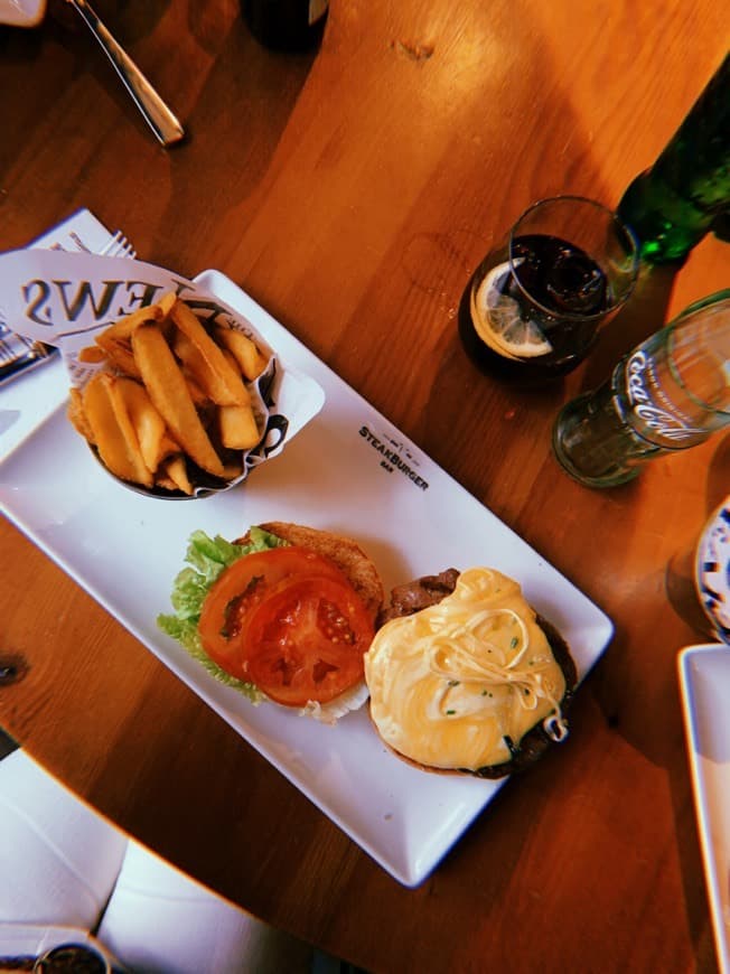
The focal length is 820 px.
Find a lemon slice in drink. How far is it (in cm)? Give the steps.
Position in the image: (505, 319)
Edge pixels: (482, 281), (529, 357)
Span in pixels = sqrt((529 - 482)^2 + (357 - 281)^2) = 89 px
Actual span: about 4.8 cm
Distance = focal length * actual span / span in pixels = 820 * 4.8 / 89 = 44.2 cm
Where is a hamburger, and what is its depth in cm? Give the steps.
Position in the image: (366, 646)
Edge pixels: (178, 579), (564, 710)
Span in pixels = sqrt((564 - 178)^2 + (710 - 579)^2) = 408 px
Actual span: about 22.1 cm
Distance = focal length * actual span / span in pixels = 820 * 22.1 / 408 = 44.4 cm
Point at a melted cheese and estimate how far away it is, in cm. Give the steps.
Position in the image: (464, 677)
Edge pixels: (383, 736), (537, 626)
Span in pixels = sqrt((537 - 383)^2 + (736 - 626)^2) = 189 px
Actual span: about 9.8 cm
Distance = focal length * actual span / span in pixels = 820 * 9.8 / 189 = 42.5 cm
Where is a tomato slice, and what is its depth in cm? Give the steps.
Position in the image: (250, 596)
Edge pixels: (203, 644), (305, 548)
Span in pixels = sqrt((305 - 203)^2 + (644 - 548)^2) = 140 px
Actual span: about 7.7 cm
Distance = focal length * actual span / span in pixels = 820 * 7.7 / 140 = 45.1 cm
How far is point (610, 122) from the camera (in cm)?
51.4
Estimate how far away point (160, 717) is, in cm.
46.9
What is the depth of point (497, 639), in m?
0.43
